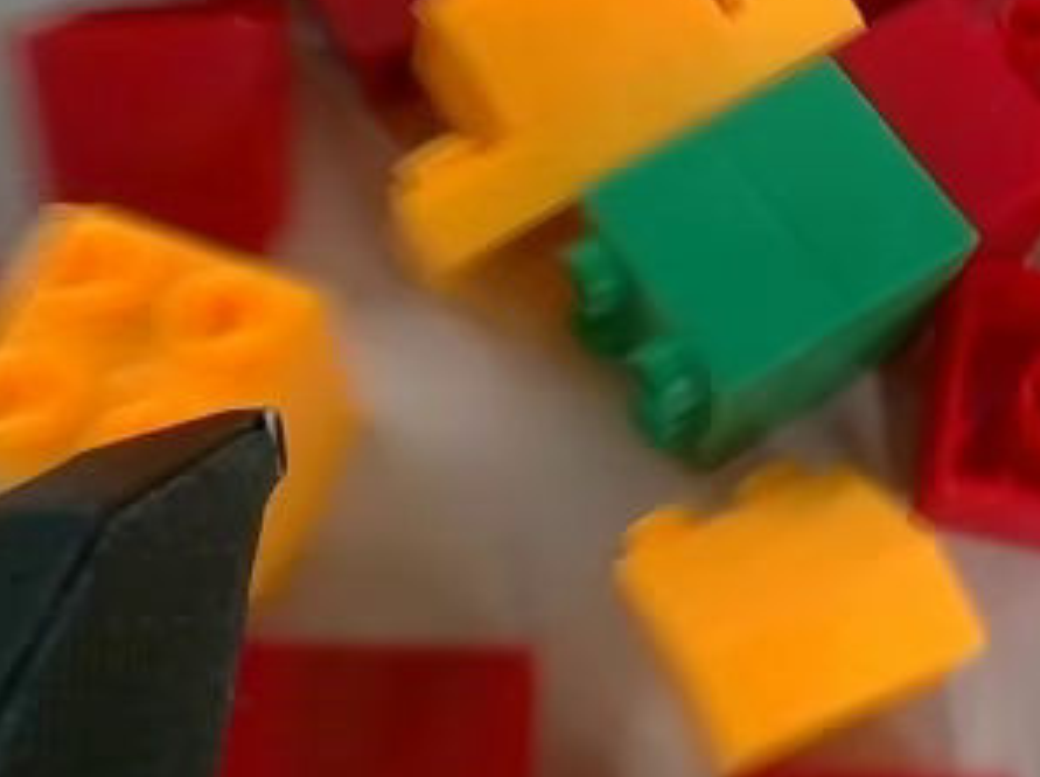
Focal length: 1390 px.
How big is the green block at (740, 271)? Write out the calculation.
True span: about 4.2 cm
Edges: (611, 358), (911, 158)
Span in the image = sqrt((911 - 611)^2 + (358 - 158)^2) = 361 px
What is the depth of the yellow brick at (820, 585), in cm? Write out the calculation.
True span: about 3.1 cm
Edges: (664, 660), (930, 534)
Span in the image = sqrt((930 - 664)^2 + (660 - 534)^2) = 294 px
Depth = focal length * true span / span in the image = 1390 * 3.1 / 294 = 14.7 cm
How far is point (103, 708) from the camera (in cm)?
7.1
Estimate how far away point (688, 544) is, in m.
0.145
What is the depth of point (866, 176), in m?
0.150
